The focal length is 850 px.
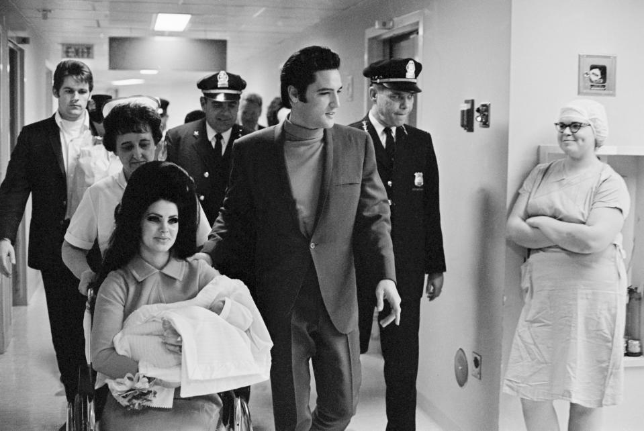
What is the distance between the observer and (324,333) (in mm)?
2973

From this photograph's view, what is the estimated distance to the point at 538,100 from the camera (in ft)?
12.5

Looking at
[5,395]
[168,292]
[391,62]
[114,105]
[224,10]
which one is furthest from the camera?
[224,10]

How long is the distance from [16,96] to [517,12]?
16.5 feet

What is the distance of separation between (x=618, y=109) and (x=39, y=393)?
11.9 feet

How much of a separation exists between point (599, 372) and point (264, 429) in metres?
1.77

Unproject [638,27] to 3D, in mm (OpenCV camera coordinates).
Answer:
(1464, -872, 3939)

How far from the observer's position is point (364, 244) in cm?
304

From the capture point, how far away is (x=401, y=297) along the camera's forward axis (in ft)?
12.9

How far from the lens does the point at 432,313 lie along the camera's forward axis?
485 centimetres

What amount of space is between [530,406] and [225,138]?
2038 mm

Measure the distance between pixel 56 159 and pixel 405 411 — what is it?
201cm

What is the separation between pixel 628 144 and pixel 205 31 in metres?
5.43

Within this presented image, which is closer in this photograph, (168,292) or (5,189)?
(168,292)

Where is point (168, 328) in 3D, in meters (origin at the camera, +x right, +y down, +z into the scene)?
(-0.43, 0.31, 2.36)

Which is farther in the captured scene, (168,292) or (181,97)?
(181,97)

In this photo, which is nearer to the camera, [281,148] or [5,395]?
[281,148]

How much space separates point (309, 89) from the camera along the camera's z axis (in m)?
2.93

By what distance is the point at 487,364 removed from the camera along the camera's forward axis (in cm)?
403

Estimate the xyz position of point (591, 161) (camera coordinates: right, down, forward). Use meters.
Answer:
(1.14, -0.23, 3.59)

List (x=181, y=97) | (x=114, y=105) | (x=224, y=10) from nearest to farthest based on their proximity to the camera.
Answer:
(x=114, y=105), (x=224, y=10), (x=181, y=97)

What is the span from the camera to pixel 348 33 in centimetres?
656

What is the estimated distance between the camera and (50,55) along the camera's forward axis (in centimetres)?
967
